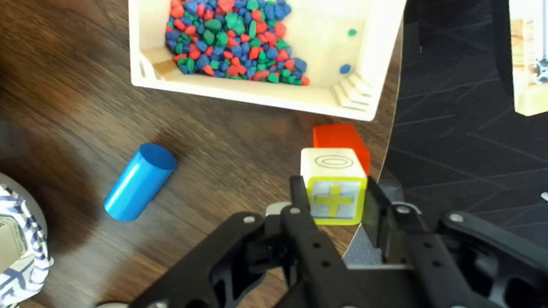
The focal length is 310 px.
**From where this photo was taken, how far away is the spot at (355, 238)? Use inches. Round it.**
It's about 43in away.

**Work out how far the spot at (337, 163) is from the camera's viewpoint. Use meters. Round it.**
Estimated at 0.16m.

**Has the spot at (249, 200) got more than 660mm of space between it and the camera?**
No

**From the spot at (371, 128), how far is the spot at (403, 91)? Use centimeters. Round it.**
Straight line: 112cm.

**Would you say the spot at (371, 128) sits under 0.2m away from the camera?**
No

